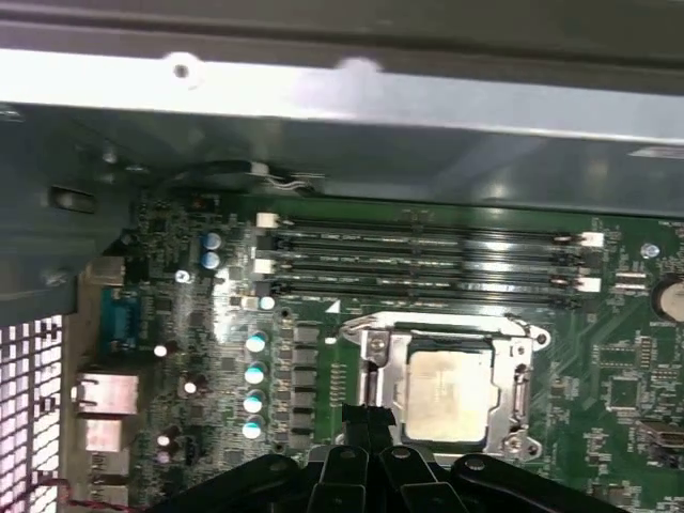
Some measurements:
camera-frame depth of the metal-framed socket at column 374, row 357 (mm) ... 205
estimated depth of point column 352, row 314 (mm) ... 209
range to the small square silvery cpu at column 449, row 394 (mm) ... 203
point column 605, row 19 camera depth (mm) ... 55
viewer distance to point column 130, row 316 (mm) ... 202
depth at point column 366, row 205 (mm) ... 206
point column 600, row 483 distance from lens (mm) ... 215
